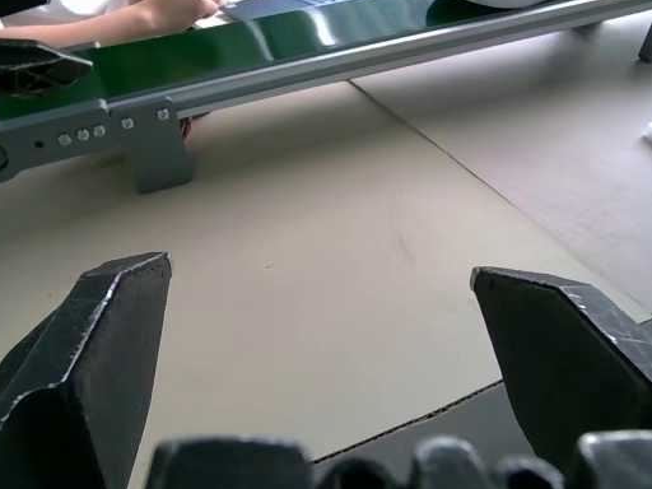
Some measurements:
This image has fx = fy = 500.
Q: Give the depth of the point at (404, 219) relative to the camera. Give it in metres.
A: 0.310 metres
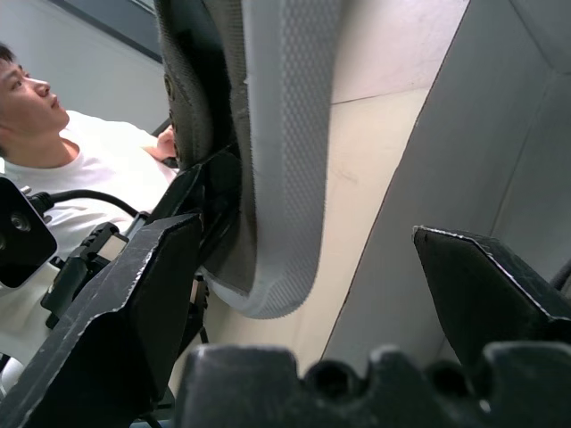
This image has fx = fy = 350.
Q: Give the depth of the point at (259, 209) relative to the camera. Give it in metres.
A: 0.087 metres
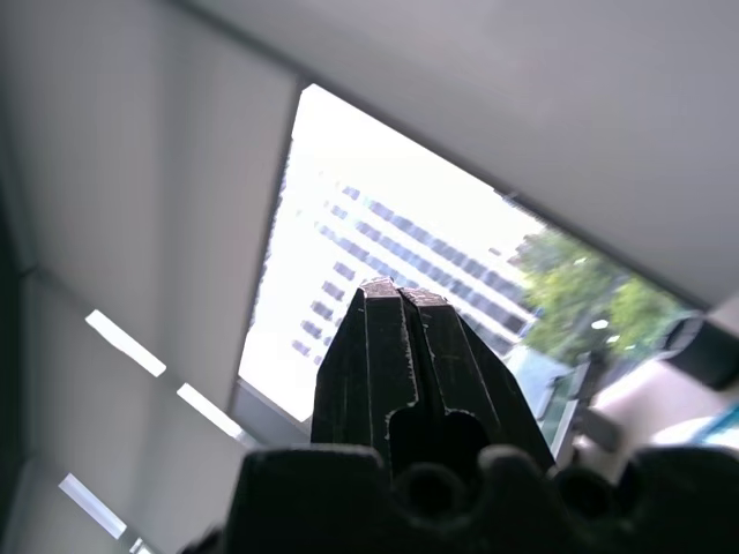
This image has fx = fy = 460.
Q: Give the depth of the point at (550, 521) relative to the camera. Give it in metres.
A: 0.045 metres
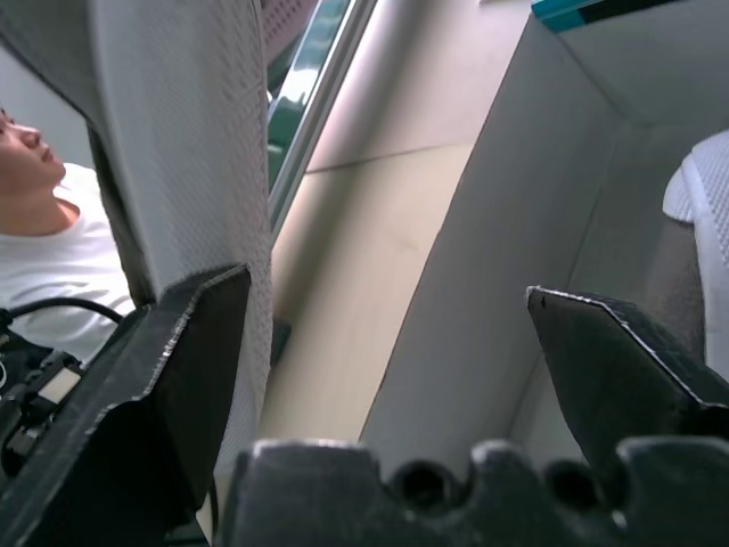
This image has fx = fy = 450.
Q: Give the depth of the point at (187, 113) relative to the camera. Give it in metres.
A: 0.096 metres
